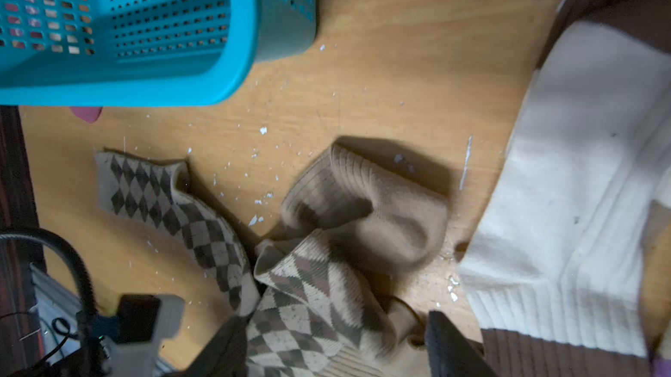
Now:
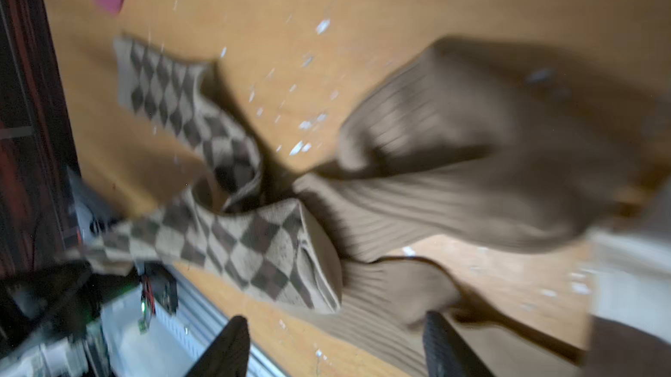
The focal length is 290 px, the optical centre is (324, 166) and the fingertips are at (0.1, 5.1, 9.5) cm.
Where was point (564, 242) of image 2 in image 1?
[427, 266]
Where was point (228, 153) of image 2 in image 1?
[205, 233]
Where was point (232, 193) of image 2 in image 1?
[209, 268]
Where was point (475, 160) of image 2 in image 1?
[364, 217]
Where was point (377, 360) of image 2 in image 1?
out of view
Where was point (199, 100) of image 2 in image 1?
[176, 193]
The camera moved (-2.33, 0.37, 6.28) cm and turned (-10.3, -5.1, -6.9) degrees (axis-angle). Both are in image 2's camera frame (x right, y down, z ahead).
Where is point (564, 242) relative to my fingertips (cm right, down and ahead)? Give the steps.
Match in image 1: (427, 266)
Lens distortion: small
Without the rotation = (427, 266) rotated by (10.3, 5.1, 6.9) degrees = (442, 226)
Disparity in x = 442 - 564 = -122 px
Pixels from centre = 442 - 324 = 118 px
Depth = (focal length × move right - pixels from centre × move ahead) / disparity = (290 × (-2.33) - 118 × 6.28) / (-122) = (-675.7 - 741.04) / (-122) = -1416.74 / (-122) = 11.6 cm
Right of the camera = (x - centre x) × depth / focal length = (564 - 324) × 11.6 / 290 = 9.6 cm
Down from the camera = (y - centre y) × depth / focal length = (242 - 166) × 11.6 / 290 = 3.0 cm
Offset = (right, down, depth) - fingertips = (9.6, 3.0, 11.6) - (0.1, 5.1, 9.5) = (9.5, -2.1, 2.1) cm
If I closed now, would that point be between the fingertips? no
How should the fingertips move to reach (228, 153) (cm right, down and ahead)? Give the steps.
Match in image 1: (205, 233)
Lens distortion: small, but non-square pixels can throw off triangulation
Estimated depth ≈ 26.0 cm
Right of the camera = (x - centre x) × depth / focal length = (228 - 324) × 26.0 / 290 = -8.6 cm
Down from the camera = (y - centre y) × depth / focal length = (153 - 166) × 26.0 / 290 = -1.2 cm
Offset = (right, down, depth) - fingertips = (-8.6, -1.2, 26.0) - (0.1, 5.1, 9.5) = (-8.7, -6.3, 16.5) cm
If I closed now, would that point be between the fingertips? no
